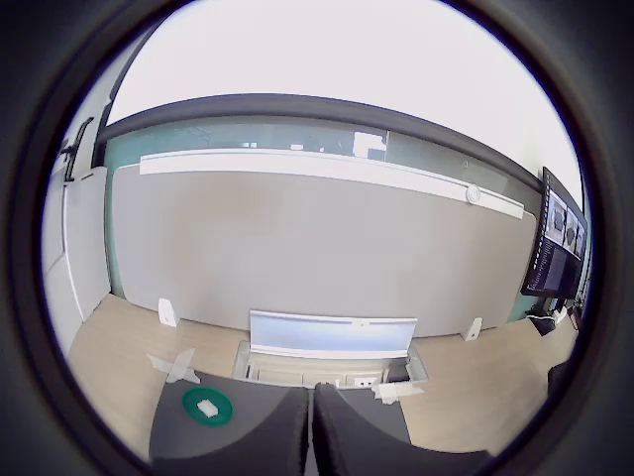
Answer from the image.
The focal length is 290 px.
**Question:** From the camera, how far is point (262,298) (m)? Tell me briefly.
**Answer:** Point (262,298) is at a depth of 0.475 metres.

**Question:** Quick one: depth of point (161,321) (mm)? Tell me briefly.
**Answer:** The z-distance from the camera to point (161,321) is 475 millimetres.

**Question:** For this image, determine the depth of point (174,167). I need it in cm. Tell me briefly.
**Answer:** The depth of point (174,167) is 38.2 centimetres.

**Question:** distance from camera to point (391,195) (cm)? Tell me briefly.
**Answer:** Point (391,195) is at a depth of 41.9 centimetres.

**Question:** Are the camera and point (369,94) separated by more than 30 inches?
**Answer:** no

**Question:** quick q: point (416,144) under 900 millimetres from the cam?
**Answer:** yes

